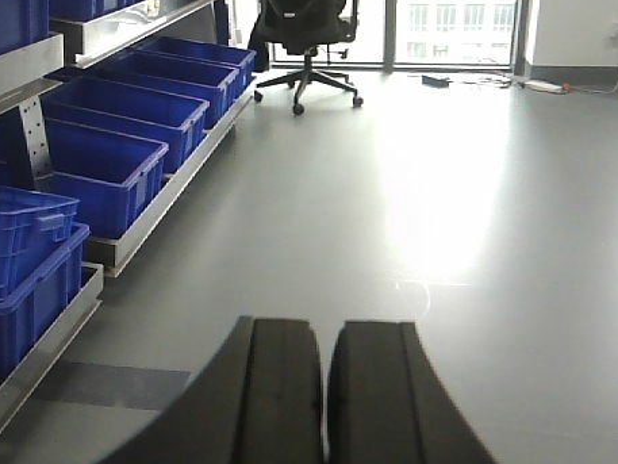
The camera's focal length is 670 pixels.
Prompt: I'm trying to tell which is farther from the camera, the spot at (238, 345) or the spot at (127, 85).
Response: The spot at (127, 85), I'd say.

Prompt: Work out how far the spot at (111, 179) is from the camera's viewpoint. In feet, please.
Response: 6.7 feet or so.

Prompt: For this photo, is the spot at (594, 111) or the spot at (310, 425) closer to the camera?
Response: The spot at (310, 425) sits closer.

